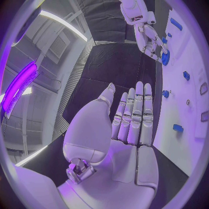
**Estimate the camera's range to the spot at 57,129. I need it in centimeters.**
~129.4 cm.

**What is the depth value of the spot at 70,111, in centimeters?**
~103.7 cm.

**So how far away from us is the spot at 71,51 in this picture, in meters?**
~1.560 m.

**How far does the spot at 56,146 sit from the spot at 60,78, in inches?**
~67.1 in.

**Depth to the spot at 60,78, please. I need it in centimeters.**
~155.6 cm.

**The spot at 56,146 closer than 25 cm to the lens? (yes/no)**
No.

